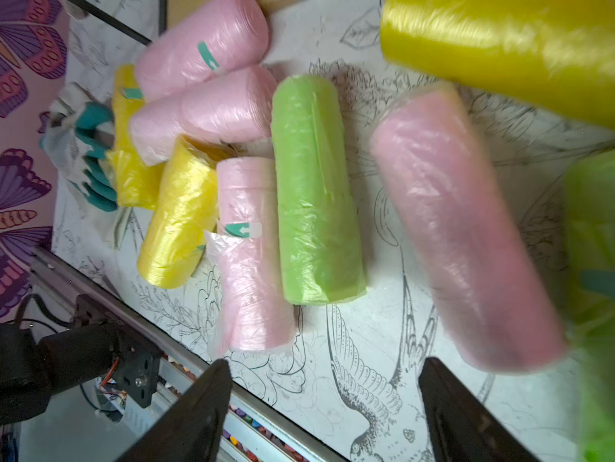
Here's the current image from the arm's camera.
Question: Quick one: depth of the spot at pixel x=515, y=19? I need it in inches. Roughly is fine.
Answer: about 4 inches

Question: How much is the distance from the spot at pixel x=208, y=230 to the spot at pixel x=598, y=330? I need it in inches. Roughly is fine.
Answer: about 10 inches

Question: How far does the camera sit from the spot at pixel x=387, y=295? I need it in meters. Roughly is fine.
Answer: about 0.18 meters

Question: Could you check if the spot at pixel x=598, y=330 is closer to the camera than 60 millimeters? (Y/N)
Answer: N

